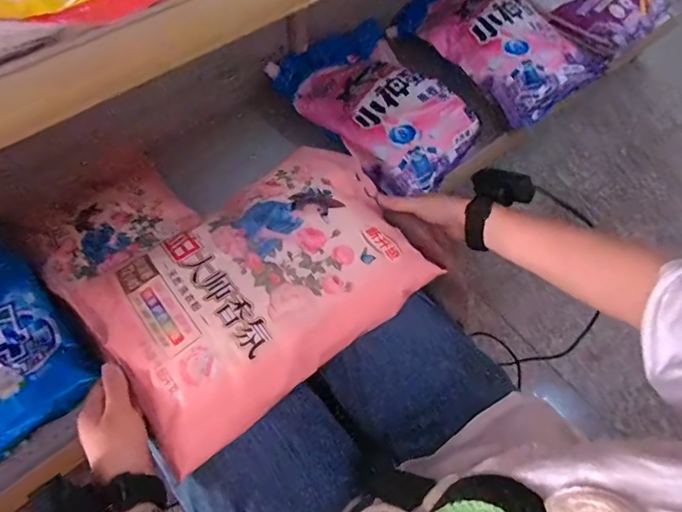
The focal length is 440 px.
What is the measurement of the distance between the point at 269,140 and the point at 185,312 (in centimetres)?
49.5

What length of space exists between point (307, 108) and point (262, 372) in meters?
0.610

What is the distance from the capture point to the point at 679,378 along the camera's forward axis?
318mm

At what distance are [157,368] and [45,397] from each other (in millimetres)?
316

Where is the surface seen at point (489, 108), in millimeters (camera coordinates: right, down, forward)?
(294, -293, 881)

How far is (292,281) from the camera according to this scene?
441 millimetres

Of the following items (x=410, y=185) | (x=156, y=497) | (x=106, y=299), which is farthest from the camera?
(x=410, y=185)

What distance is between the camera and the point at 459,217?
1.700 ft

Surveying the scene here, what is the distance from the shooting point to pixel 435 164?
2.646 feet

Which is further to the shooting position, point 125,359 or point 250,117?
point 250,117

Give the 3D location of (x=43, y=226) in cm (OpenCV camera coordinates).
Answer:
(-46.4, -4.6, 69.4)

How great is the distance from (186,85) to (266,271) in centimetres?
50.7

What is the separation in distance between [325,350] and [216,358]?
0.102m

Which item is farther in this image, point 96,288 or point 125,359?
point 96,288

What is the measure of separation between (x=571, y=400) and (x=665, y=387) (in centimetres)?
55.8

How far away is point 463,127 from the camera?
33.06 inches

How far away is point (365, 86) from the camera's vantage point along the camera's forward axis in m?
0.898

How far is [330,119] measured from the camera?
2.792 feet

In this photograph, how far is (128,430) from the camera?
1.235 ft

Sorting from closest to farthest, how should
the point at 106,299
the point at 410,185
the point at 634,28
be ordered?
the point at 106,299, the point at 410,185, the point at 634,28

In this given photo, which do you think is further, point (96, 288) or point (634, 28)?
point (634, 28)

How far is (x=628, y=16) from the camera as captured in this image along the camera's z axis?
3.299ft

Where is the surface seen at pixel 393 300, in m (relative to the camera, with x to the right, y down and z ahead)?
(0.055, 0.046, 0.462)
